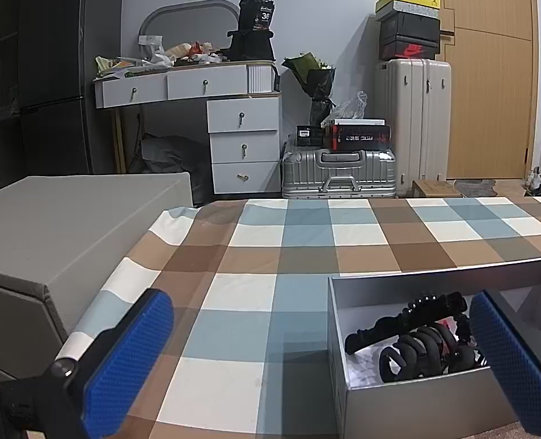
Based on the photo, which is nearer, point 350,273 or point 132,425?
point 132,425

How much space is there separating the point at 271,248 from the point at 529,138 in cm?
241.5

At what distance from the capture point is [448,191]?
1.37 m

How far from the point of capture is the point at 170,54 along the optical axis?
1583mm

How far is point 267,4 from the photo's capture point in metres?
1.41

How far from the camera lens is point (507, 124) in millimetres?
1897

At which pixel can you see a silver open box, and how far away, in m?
(433,417), 0.141 m

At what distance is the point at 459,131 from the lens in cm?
196.4

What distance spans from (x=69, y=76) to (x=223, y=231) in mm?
1650

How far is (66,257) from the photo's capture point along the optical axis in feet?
0.98

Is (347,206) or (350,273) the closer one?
(350,273)

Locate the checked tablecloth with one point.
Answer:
(263, 261)

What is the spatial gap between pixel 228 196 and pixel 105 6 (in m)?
1.37

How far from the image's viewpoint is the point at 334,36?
1813 millimetres

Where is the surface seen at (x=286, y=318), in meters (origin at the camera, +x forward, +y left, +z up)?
(0.285, -0.012, -0.083)

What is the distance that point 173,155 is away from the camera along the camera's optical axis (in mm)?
1854

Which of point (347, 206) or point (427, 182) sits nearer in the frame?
point (347, 206)

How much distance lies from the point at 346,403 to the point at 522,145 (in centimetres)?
255.1

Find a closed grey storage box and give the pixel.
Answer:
(36, 244)

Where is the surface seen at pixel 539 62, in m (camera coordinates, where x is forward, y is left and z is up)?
(1.677, -1.814, 1.072)
